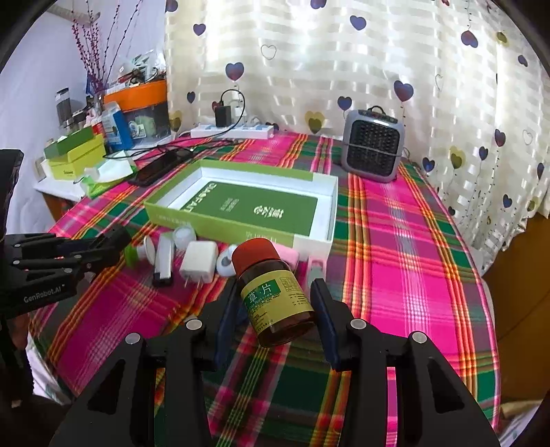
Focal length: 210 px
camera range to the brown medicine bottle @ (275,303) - 3.5 inches
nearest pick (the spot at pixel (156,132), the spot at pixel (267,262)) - The spot at pixel (267,262)
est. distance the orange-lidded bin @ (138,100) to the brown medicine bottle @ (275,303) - 28.0 inches
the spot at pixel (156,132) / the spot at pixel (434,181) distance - 36.6 inches
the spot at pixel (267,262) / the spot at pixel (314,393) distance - 4.3 inches
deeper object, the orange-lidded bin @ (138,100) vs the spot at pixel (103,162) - The orange-lidded bin @ (138,100)
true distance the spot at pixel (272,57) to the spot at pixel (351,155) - 15.6 inches
